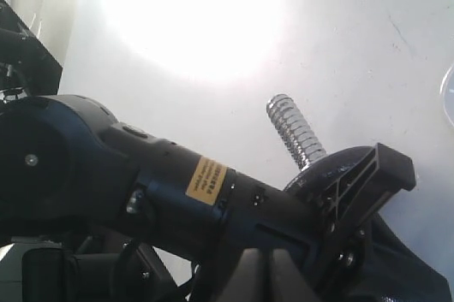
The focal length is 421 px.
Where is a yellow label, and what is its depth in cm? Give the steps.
Location: (205, 180)
Opposite edges: (193, 175), (220, 186)
Apparent size = √((220 - 193)² + (186 - 175)²) = 29 px
Physical size ≈ 1.5 cm
Depth = focal length · physical size / apparent size = 421 · 1.5 / 29 = 21.8 cm
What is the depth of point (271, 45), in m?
0.443
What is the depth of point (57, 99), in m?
0.204
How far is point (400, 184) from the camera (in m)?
0.175
